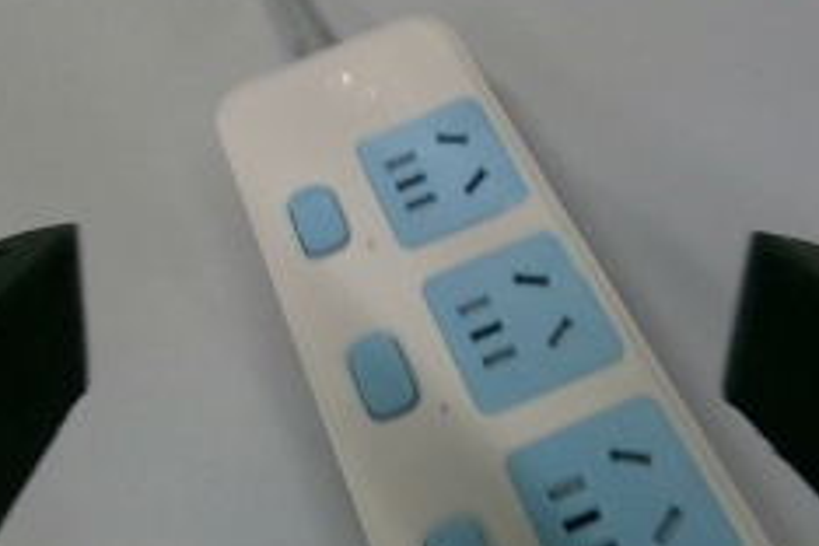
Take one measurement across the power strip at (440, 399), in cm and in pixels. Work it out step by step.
Physical span ≈ 7.0 cm
Opposite edges: (340, 461), (615, 293)
Span in pixels = sqrt((615 - 340)^2 + (461 - 293)^2) = 322 px
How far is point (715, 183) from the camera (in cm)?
20.4
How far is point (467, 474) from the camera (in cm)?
15.4
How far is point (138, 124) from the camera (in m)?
0.248
